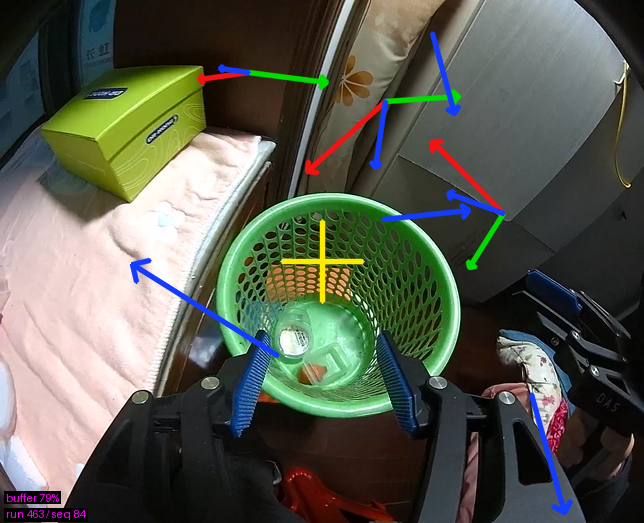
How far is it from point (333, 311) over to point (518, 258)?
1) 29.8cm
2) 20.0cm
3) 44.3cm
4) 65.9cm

4

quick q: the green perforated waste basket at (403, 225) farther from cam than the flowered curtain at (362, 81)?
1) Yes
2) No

2

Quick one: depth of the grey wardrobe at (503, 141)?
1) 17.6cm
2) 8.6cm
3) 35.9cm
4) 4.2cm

3

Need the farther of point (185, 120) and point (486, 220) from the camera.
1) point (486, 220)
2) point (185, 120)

1

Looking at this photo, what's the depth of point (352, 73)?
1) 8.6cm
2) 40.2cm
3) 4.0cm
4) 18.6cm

2

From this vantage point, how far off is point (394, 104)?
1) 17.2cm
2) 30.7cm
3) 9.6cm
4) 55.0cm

4

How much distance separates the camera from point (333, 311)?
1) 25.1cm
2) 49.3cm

2

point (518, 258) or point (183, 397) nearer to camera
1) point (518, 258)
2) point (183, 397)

2

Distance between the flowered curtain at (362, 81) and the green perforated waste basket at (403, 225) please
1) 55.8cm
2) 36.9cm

2

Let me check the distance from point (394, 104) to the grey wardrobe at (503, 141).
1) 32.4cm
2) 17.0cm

1

